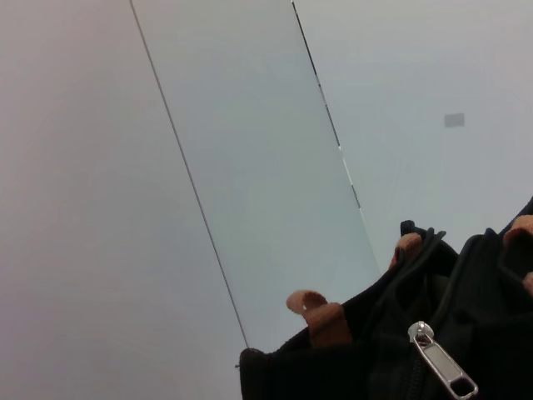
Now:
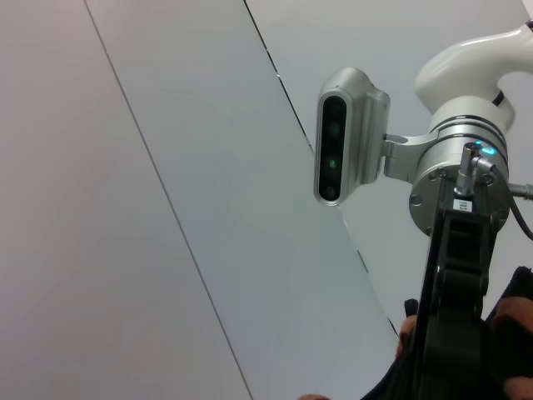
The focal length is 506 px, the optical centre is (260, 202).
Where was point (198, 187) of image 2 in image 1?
[198, 99]
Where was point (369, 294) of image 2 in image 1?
[359, 228]
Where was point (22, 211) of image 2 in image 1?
[13, 97]
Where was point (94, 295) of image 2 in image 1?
[85, 193]
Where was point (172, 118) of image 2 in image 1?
[175, 22]
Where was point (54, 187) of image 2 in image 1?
[47, 77]
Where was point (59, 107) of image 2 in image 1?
out of view
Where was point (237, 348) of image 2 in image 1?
[226, 263]
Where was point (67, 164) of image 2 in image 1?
[62, 54]
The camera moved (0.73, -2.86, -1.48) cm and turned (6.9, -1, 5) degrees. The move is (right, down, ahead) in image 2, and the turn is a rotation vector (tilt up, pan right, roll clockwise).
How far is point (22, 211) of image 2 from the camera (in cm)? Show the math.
Same point in image 1: (13, 97)
Lens distortion: small
With the camera's turn undone = (13, 97) rotated by (-6.9, 1, -5) degrees = (22, 181)
Parallax in y = 181 − 211 = -30 px
Pixels from centre = 181 − 202 = -21 px
Depth = (focal length × move down − pixels from centre × move ahead) ÷ parallax = (506 × (-2.86) − (-21) × (-1.48)) ÷ (-30) = (-1447.16 − 31.08) ÷ (-30) = -1478.24 ÷ (-30) = 49.3 cm
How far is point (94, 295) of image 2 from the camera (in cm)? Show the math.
Same point in image 1: (85, 193)
Lens distortion: small
With the camera's turn undone = (85, 193) rotated by (-6.9, 1, -5) degrees = (96, 269)
Parallax in y = 269 − 295 = -26 px
Pixels from centre = 269 − 202 = 67 px
Depth = (focal length × move down − pixels from centre × move ahead) ÷ parallax = (506 × (-2.86) − 67 × (-1.48)) ÷ (-26) = (-1447.16 − (-99.16)) ÷ (-26) = -1348 ÷ (-26) = 51.8 cm
